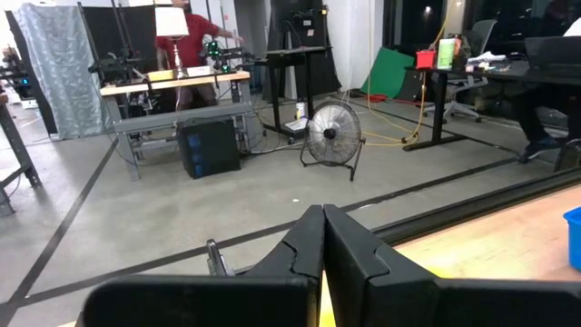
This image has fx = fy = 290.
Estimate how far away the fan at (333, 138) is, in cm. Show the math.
Actual span ~ 51.2 cm
Endpoints: (326, 165), (344, 104)
Span in the image = sqrt((344 - 326)**2 + (165 - 104)**2) = 64 px
Depth = focal length * actual span / span in the image = 290 * 51.2 / 64 = 232.0 cm
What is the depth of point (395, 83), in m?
4.380
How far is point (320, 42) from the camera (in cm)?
325.6
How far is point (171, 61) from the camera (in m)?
2.687
